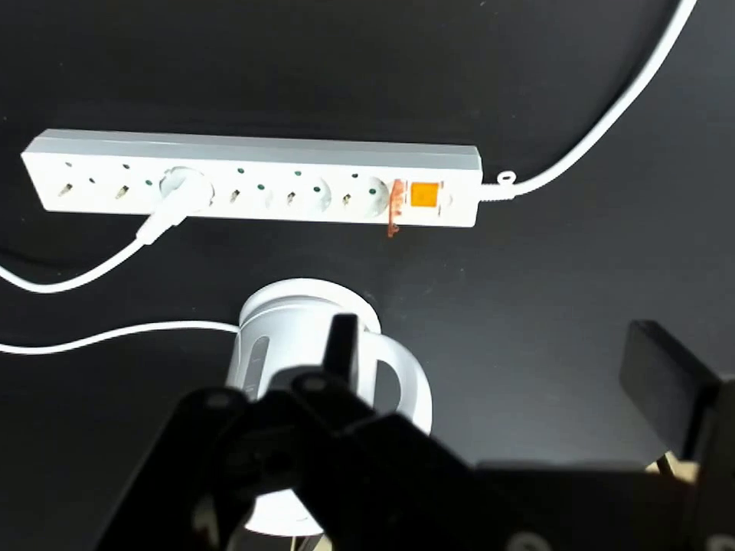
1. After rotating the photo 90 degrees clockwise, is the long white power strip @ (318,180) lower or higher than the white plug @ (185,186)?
Lower.
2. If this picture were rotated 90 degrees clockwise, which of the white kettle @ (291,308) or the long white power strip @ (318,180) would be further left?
The white kettle.
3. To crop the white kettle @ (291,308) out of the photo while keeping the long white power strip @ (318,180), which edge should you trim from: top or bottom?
Bottom.
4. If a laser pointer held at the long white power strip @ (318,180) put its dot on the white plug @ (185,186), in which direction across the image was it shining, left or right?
Left.
